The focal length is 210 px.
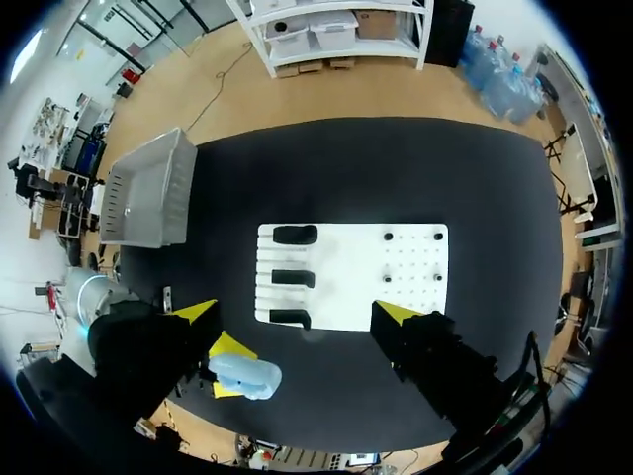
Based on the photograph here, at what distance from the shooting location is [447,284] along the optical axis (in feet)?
0.832

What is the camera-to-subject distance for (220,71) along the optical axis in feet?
4.861

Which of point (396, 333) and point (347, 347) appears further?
point (347, 347)

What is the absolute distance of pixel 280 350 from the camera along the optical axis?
0.992 ft

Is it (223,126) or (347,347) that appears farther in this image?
(223,126)

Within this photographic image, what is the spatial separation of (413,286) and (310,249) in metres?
0.163

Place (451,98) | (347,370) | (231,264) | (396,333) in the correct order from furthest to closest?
(451,98), (231,264), (347,370), (396,333)

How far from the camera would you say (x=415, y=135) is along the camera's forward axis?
0.958 feet

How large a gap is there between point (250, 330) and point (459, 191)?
41.4cm

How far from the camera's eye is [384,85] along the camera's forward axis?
3.562 feet

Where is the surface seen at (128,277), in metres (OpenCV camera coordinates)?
(-0.484, 0.129, 0.415)

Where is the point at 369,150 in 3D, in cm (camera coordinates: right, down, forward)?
(10.6, -12.9, 30.9)

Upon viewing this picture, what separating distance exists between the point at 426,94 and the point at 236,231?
147.6cm

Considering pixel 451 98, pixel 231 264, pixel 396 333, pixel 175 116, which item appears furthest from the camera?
pixel 175 116

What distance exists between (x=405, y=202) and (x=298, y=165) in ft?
0.591

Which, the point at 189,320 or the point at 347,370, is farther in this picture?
the point at 347,370

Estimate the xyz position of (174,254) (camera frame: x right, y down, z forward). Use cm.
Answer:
(-27.0, 5.0, 37.6)

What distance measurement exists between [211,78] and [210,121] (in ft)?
2.089

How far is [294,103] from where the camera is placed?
4.025ft

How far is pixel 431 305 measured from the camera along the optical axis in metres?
0.251

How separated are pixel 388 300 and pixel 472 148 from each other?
0.306m

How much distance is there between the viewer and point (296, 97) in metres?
1.229

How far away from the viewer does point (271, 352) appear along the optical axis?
12.01 inches
